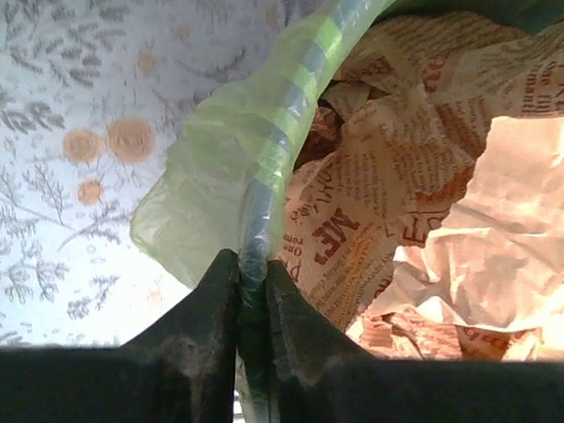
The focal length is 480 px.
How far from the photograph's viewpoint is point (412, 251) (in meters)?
0.181

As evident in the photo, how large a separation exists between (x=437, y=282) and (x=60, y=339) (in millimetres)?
339

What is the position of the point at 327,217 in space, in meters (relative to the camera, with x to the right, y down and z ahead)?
(0.019, 0.003, 0.202)

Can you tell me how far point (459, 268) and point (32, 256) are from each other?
0.342m

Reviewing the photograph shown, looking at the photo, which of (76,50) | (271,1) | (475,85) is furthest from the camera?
(271,1)

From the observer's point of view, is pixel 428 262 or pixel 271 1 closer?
pixel 428 262

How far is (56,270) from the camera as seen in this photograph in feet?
1.272

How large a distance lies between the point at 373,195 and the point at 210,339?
133 millimetres

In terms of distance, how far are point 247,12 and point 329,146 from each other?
0.248 metres

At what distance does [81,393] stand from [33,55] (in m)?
0.415

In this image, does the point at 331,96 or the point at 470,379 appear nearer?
the point at 470,379

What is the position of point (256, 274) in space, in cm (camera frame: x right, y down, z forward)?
(-0.7, 1.7, 12.9)

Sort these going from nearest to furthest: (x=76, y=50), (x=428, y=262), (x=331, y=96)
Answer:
(x=428, y=262) → (x=331, y=96) → (x=76, y=50)

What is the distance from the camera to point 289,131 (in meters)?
0.133

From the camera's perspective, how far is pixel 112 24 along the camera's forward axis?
0.388 m

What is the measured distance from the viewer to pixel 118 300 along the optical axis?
15.91 inches

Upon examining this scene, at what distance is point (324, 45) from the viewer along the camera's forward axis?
0.129 meters

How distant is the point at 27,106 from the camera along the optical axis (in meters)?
0.375

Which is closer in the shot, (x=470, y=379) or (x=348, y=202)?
(x=470, y=379)

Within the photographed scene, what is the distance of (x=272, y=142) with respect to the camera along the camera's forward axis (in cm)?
13.3

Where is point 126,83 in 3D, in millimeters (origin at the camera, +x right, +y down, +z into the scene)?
(-132, -108, 394)

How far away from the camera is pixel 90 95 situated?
0.387 metres

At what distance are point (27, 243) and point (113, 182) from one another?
8.7cm
